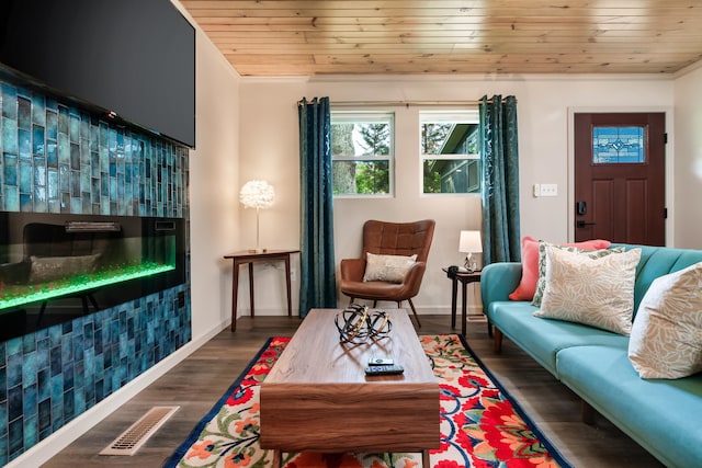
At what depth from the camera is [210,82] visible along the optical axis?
9.72ft

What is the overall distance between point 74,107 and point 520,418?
8.29ft

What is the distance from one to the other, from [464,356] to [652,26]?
2.97 metres

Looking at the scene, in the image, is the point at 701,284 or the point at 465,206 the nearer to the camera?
the point at 701,284

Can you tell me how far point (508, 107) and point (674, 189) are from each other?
1.91m

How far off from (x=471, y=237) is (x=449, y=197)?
670 millimetres

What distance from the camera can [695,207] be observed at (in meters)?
3.38

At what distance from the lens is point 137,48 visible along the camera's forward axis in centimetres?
191

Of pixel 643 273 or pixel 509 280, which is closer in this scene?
pixel 643 273

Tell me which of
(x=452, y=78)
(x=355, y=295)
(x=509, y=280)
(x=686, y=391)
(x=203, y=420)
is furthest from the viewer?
(x=452, y=78)

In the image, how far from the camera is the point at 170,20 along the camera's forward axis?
87.4 inches

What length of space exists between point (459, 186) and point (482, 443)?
8.89 feet

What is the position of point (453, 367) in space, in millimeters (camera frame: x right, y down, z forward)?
(657, 857, 2248)

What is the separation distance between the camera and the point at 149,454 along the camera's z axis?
4.68ft

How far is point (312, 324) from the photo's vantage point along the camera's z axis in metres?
1.94

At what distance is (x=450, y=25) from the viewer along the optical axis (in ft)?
8.90

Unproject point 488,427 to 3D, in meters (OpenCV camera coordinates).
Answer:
(0.62, 0.87, 1.58)

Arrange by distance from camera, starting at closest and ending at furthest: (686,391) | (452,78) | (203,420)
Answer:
1. (686,391)
2. (203,420)
3. (452,78)

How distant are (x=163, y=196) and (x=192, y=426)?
4.70ft

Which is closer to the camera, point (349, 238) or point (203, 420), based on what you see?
point (203, 420)

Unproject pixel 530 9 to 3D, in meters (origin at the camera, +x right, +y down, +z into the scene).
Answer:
(1.28, -1.61, 2.51)

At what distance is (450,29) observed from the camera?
276 centimetres

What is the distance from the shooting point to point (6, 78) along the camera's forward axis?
4.22ft
